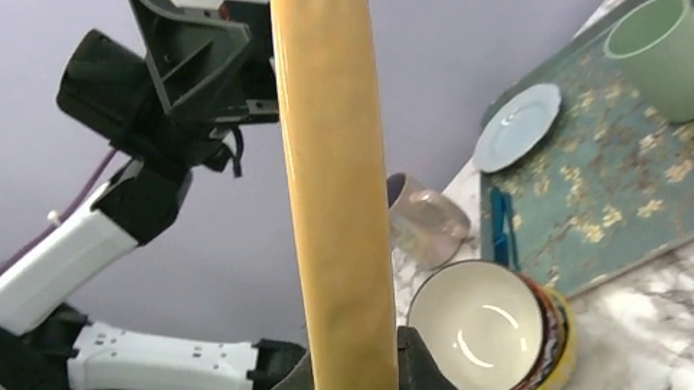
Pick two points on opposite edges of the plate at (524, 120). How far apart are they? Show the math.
Real size ≈ 14.7 cm
Edges: (477, 168), (557, 88)
Apparent size = √((557 − 477)² + (168 − 88)²) = 113 px
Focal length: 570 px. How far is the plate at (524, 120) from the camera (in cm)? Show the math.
Depth = focal length × real size ÷ apparent size = 570 × 14.7 ÷ 113 = 74.2 cm
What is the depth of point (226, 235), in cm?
88.3
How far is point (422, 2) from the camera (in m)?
0.811
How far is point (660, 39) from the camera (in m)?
0.492
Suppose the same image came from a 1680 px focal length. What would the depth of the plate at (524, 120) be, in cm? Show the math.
Depth = focal length × real size ÷ apparent size = 1680 × 14.7 ÷ 113 = 218.5 cm
